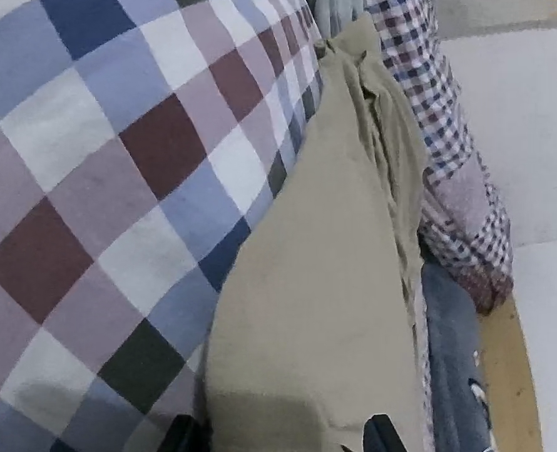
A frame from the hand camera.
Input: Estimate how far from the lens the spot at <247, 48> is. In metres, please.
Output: 0.156
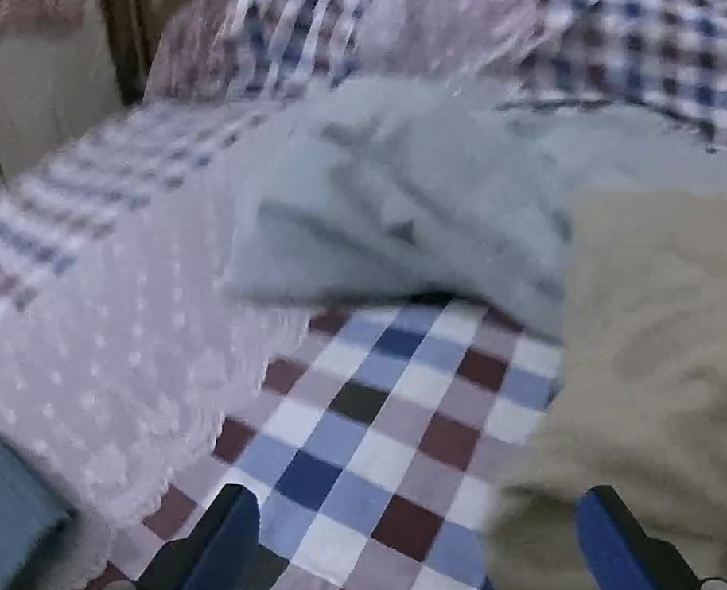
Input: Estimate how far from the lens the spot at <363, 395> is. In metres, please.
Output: 0.235
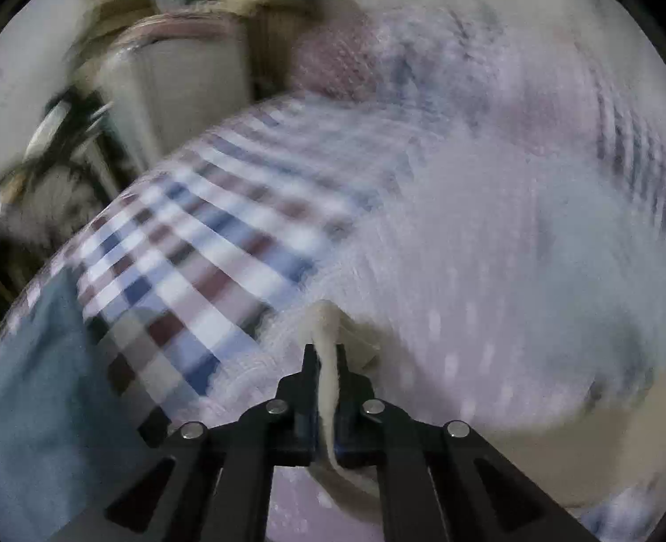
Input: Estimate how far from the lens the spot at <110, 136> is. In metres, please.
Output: 0.630
